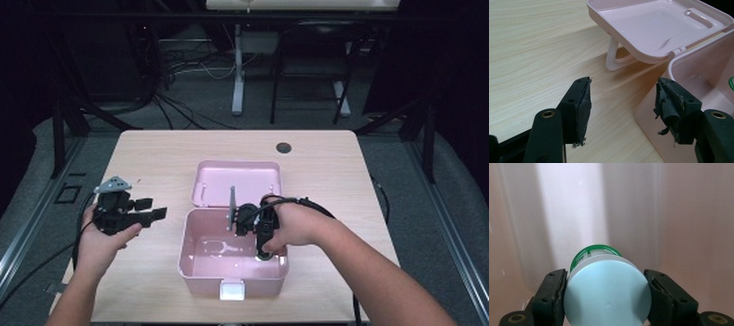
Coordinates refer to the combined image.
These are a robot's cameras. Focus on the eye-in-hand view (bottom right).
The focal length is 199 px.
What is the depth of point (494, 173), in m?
0.174
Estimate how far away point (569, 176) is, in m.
0.176
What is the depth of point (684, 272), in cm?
20.7
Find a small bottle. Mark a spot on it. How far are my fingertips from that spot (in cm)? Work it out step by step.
Where the fingertips would meet: pixel (602, 283), depth ≈ 11.2 cm
Small bottle: pixel (605, 309), depth ≈ 8.3 cm
Ahead = object depth − fingertip depth = 8.3 − 11.2 = -2.9 cm
Right of the fingertips ≈ -0.1 cm
Down from the fingertips ≈ 0.9 cm
Distance = √(ahead² + right² + down²) = √((-2.9)² + (-0.1)² + 0.9²) = 3.0 cm
